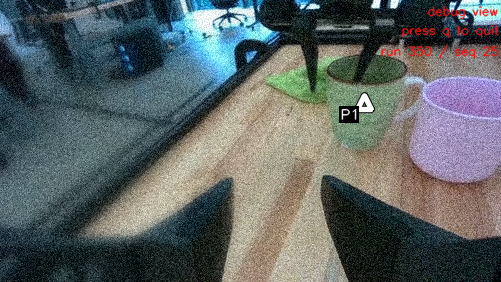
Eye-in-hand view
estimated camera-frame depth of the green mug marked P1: 27.9cm.
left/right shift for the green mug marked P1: 11.2cm right.
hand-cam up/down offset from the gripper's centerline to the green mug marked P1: 0.3cm up.
